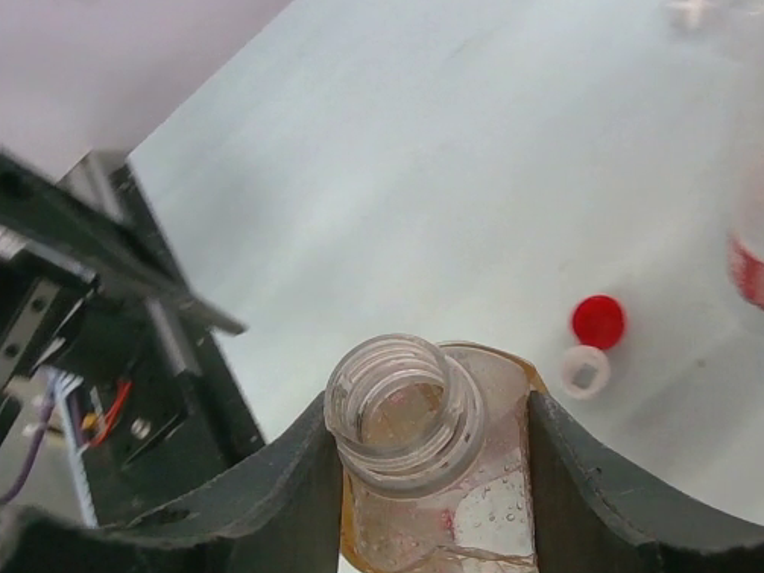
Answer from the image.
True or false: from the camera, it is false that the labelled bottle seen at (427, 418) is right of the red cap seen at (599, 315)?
True.
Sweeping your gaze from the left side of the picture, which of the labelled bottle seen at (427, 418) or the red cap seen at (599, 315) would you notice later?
The red cap.
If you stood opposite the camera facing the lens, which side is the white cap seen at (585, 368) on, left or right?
Left.
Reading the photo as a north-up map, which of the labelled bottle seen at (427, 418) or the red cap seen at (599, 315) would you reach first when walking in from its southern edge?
The labelled bottle.
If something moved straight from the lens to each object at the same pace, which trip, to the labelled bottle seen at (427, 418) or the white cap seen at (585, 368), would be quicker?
The labelled bottle.
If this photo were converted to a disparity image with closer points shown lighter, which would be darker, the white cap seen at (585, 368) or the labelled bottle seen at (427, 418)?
The white cap.
